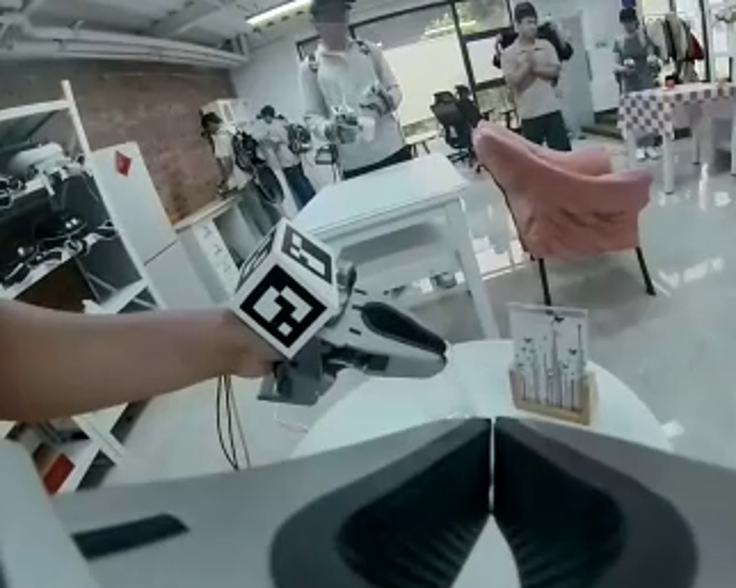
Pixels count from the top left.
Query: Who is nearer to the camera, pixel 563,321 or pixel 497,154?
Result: pixel 563,321
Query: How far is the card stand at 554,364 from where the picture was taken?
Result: roughly 353 mm
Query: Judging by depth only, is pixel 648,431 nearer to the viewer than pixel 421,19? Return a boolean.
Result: true
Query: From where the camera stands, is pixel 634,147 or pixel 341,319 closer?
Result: pixel 341,319
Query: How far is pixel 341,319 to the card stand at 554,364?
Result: roughly 239 mm
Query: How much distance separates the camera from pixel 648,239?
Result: roughly 1499 mm
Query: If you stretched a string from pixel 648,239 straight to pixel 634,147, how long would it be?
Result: roughly 1109 mm
